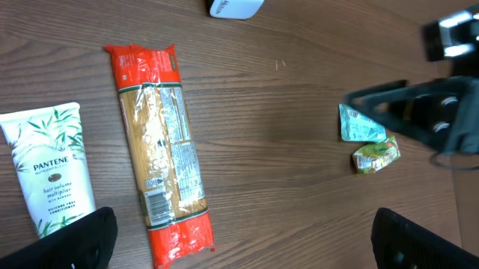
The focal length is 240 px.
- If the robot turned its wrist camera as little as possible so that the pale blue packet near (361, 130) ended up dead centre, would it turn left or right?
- right
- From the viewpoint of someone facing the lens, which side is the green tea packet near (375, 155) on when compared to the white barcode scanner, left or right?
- left
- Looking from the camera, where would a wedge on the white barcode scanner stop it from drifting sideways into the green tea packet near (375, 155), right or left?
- right
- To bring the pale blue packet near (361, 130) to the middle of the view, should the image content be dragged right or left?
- left
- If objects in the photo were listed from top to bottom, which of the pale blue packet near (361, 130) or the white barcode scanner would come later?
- the pale blue packet
